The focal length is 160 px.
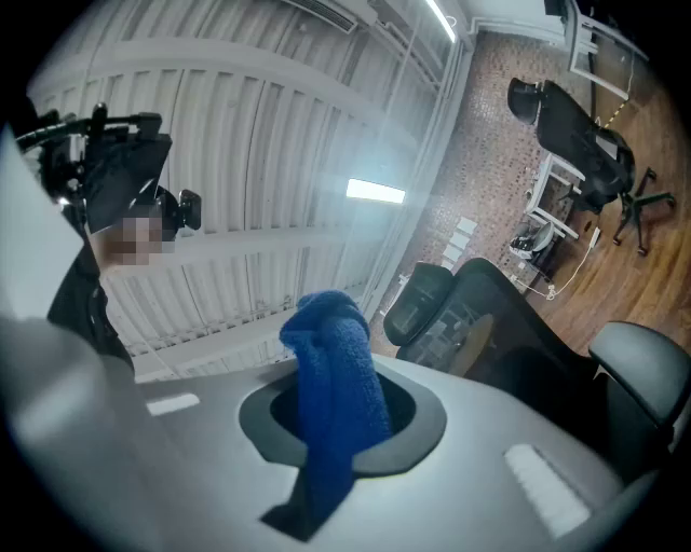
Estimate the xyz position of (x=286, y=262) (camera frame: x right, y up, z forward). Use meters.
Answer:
(-0.893, 0.165, 2.299)

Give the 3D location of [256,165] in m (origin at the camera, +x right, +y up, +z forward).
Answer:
(-0.907, 1.083, 1.320)

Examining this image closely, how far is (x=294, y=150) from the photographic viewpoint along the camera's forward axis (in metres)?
1.46

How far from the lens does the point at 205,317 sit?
1.80 m

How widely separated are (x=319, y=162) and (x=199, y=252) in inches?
64.23

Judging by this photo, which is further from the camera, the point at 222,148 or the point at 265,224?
the point at 265,224

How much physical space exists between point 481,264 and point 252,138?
1.94 metres

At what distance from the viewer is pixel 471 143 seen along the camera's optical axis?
1866 mm

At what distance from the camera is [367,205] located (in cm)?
250.9

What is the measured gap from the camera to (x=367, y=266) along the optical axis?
3.77 metres

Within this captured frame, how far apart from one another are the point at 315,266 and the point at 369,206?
136.5cm

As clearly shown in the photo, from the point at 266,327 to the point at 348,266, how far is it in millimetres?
1900

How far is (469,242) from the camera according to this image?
2.30 m

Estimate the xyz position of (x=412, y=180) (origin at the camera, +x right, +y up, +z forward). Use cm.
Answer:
(112.2, 159.8, 244.9)

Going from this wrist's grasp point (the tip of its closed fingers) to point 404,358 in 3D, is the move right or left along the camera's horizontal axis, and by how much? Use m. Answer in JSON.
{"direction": "right", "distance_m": 0.245}

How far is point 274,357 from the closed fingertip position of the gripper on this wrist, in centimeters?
426.9

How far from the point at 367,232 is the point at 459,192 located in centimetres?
173.8

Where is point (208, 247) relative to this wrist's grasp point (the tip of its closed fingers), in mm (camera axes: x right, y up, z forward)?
(-1296, 301, 1142)

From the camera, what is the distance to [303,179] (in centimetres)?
174.1

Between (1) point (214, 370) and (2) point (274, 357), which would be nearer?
(1) point (214, 370)

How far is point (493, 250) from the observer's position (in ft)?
6.65

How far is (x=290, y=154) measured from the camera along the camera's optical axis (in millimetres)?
1466

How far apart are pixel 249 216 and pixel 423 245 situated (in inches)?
111.48

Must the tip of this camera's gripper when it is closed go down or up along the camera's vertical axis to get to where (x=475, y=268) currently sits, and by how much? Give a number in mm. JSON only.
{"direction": "up", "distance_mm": 68}

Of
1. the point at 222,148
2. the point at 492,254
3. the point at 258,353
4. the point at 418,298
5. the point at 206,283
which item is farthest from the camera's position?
the point at 258,353

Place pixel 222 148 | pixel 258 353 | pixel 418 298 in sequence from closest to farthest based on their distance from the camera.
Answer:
pixel 418 298 < pixel 222 148 < pixel 258 353

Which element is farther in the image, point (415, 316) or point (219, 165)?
point (219, 165)
